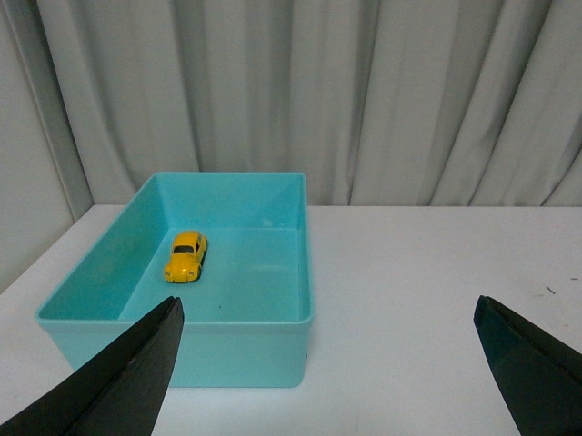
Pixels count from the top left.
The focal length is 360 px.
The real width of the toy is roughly 4.3 cm.
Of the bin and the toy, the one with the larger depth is the toy.
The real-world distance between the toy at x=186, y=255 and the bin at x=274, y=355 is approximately 21.4 cm.
